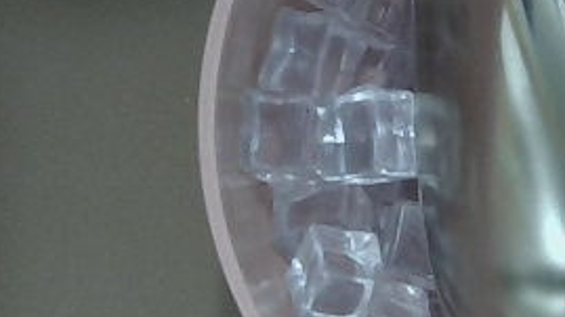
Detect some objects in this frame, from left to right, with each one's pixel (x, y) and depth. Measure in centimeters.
1. clear ice cube: [280, 133], 26.2 cm
2. clear ice cube: [297, 208], 26.4 cm
3. clear ice cube: [316, 53], 26.9 cm
4. clear ice cube: [326, 255], 25.6 cm
5. clear ice cube: [368, 133], 26.4 cm
6. clear ice cube: [402, 231], 26.2 cm

